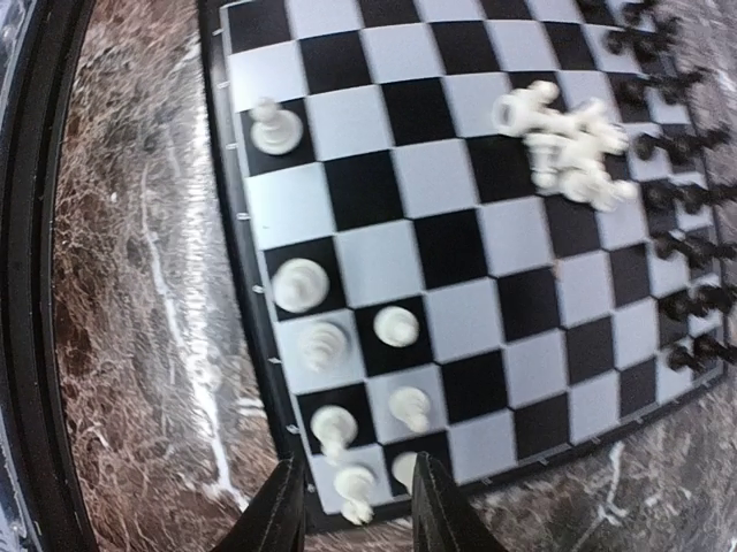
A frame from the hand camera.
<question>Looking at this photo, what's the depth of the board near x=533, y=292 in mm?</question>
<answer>167 millimetres.</answer>
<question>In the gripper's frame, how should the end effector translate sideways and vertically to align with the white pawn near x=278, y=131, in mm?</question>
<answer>33 millimetres left, then 75 millimetres up.</answer>
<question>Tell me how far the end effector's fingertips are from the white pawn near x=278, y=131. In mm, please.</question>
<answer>128 millimetres.</answer>
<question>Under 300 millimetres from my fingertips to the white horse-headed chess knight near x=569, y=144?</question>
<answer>Yes.</answer>
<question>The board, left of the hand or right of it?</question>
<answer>Right.</answer>
